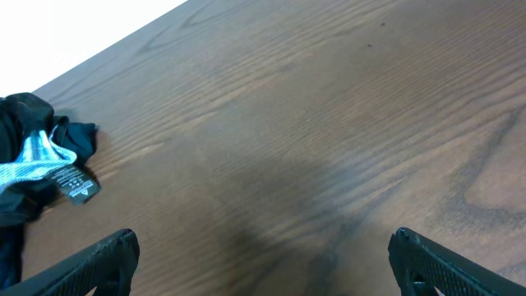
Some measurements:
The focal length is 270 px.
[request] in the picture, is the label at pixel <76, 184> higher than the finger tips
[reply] Yes.
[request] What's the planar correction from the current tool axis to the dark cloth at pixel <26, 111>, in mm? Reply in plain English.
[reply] Aligning the claw with the dark cloth at pixel <26, 111> in the end effector's frame takes 292 millimetres left and 30 millimetres down.
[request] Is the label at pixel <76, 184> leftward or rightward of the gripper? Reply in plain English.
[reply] Horizontally, the label at pixel <76, 184> is offset from the gripper to the left.
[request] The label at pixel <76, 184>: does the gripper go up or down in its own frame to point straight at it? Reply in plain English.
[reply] In the gripper frame, pointing straight at the label at pixel <76, 184> requires the gripper to move down.
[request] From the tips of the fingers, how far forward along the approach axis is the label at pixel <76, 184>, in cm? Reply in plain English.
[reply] Depth-wise, along the approach, the label at pixel <76, 184> lies in front of the fingers by 17 centimetres.
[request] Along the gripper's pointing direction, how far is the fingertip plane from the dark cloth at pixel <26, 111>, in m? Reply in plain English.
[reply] The forward distance from the fingertips along the tool axis to the dark cloth at pixel <26, 111> is 0.24 metres.
